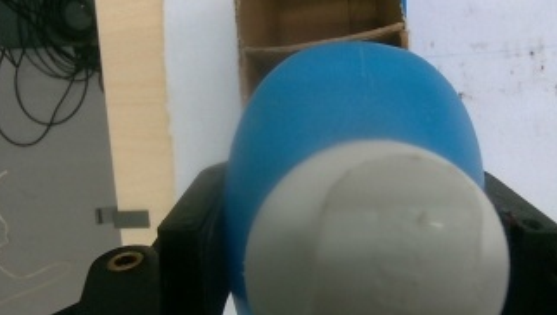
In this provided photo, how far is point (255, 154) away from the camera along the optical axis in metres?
0.079

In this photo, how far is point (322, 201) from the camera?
2.32 inches

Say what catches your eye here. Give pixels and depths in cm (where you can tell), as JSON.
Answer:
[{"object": "white cap", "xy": [379, 255], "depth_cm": 5.6}, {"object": "cardboard divider", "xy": [324, 40]}]

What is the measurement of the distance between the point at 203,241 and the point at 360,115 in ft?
0.129

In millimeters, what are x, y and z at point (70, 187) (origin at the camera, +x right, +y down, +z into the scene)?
(-676, 99, 1267)

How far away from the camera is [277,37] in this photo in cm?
35.8

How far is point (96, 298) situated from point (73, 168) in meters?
1.351

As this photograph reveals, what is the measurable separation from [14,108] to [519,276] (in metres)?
1.508

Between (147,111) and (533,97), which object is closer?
(533,97)

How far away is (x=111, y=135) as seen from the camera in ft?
1.479

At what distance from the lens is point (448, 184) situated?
0.058 m

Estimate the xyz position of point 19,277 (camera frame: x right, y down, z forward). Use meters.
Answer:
(-0.878, 0.411, 1.328)

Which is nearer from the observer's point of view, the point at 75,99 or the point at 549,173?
the point at 549,173

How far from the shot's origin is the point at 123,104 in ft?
1.443

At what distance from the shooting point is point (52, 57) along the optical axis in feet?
3.902

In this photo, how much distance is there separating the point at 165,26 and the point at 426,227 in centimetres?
40.9

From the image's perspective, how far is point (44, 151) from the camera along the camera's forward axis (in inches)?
50.07

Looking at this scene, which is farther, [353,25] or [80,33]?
[80,33]
